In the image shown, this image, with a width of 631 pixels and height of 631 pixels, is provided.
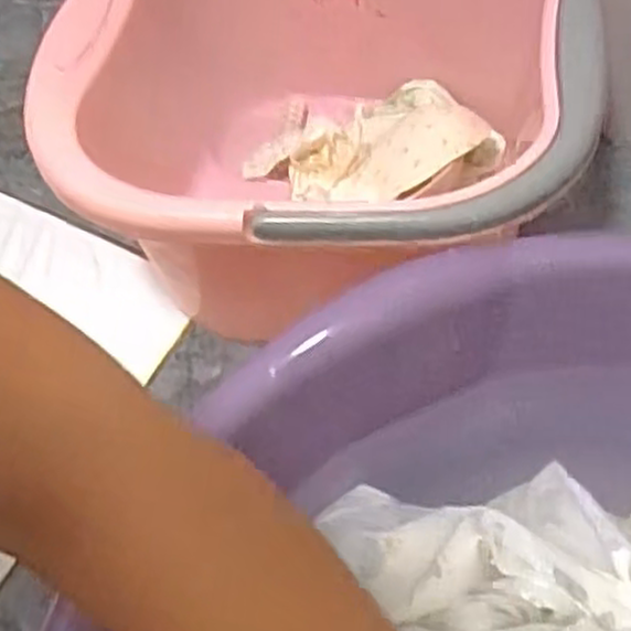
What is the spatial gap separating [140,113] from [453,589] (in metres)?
0.521

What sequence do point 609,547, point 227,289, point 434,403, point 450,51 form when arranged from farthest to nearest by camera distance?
point 450,51, point 227,289, point 434,403, point 609,547

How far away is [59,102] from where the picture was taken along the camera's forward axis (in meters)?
0.601

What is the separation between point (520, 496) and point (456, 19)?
0.399 m

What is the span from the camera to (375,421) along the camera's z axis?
526 mm

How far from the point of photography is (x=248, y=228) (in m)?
0.511

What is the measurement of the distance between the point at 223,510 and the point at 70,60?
462 mm

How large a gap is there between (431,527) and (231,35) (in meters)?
0.485

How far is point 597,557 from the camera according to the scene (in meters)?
0.473

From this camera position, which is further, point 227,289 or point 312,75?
point 312,75

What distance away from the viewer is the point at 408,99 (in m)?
0.765

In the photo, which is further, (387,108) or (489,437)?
(387,108)

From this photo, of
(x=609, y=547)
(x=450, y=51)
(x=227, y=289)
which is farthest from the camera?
(x=450, y=51)

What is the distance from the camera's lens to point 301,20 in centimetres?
74.5

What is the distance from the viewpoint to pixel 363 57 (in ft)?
2.484

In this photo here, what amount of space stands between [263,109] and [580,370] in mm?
410

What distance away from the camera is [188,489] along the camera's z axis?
0.796 ft

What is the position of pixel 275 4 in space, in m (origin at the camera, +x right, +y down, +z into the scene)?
(-0.036, -0.277, 0.737)

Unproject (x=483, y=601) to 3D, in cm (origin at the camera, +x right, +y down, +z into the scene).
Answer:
(8.7, 14.6, 46.4)

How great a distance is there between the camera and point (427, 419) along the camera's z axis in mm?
536

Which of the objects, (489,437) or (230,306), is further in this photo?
(230,306)

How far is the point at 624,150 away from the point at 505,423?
0.350 metres

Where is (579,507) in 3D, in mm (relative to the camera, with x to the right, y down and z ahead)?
(150, 107, 502)
